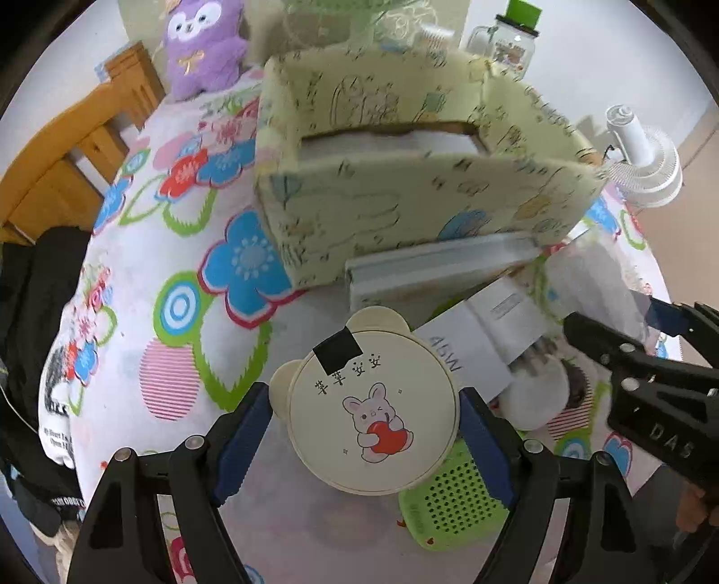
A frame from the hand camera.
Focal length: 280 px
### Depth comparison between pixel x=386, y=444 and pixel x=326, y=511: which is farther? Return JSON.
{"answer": "pixel x=326, y=511"}

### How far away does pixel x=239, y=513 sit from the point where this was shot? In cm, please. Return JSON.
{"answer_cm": 12.8}

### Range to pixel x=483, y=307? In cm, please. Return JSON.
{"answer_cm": 14.9}

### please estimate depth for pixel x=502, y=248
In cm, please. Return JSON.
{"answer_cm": 14.3}

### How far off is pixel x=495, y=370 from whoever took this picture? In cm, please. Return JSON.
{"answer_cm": 13.7}

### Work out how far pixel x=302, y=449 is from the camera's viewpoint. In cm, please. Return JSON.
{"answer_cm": 10.1}

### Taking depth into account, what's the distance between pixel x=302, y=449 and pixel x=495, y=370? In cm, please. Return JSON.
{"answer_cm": 10.6}

